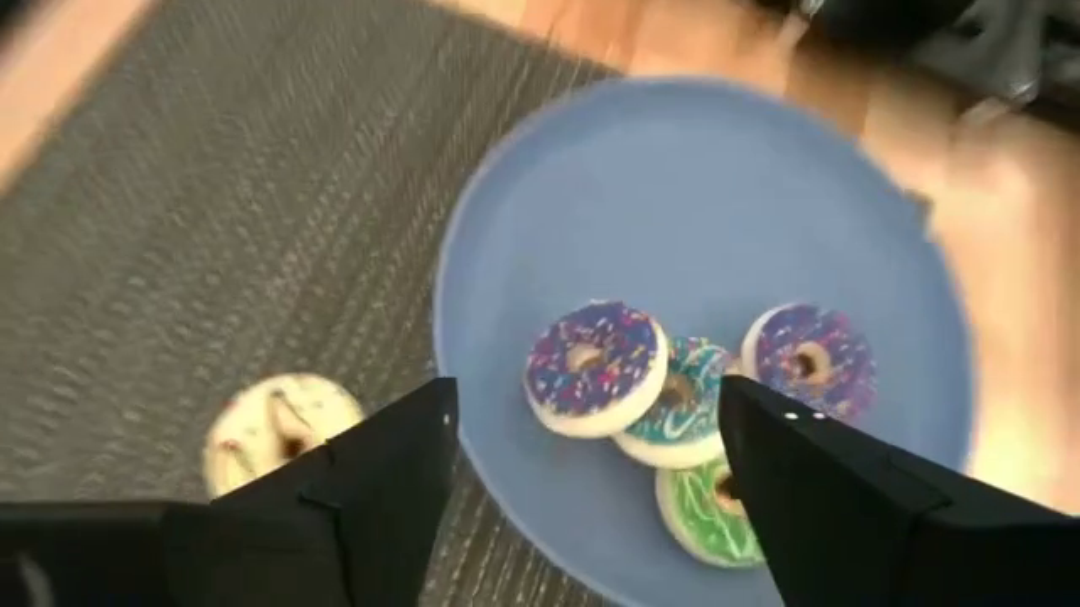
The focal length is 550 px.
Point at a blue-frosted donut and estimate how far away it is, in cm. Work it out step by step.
Pixel: (807, 356)
Opposite edges: (753, 325), (875, 383)
Size in the image = sqrt((875 - 753)^2 + (383 - 325)^2) = 135 px
True size ≈ 4.5 cm
Depth = focal length * true size / size in the image = 550 * 4.5 / 135 = 18.3 cm
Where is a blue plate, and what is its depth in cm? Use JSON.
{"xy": [669, 196], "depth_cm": 21.1}
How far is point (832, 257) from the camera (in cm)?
20.8
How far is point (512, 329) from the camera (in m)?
0.182
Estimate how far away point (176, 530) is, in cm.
3.6
